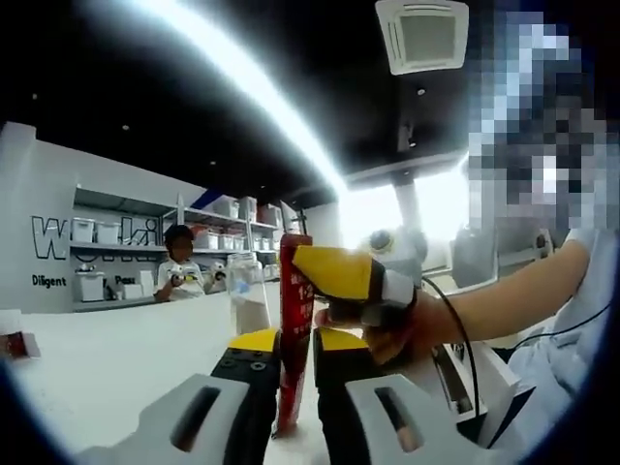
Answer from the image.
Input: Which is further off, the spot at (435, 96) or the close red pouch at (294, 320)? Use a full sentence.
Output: Given the spot at (435, 96) and the close red pouch at (294, 320), the farther one from the lens is the spot at (435, 96).
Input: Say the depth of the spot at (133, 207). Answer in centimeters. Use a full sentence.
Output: Along the camera's viewing axis, the spot at (133, 207) is 185.6 centimeters out.
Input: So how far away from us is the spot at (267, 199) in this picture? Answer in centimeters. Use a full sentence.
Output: The distance between the lens and the spot at (267, 199) is 484.2 centimeters.
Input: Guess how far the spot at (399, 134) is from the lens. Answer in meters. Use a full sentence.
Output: Looking through the camera, the spot at (399, 134) is about 2.920 meters away.
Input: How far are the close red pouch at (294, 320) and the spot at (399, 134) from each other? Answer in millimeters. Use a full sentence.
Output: The distance separating the close red pouch at (294, 320) and the spot at (399, 134) is roughly 3689 millimeters.
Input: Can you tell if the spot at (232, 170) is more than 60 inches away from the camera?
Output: yes
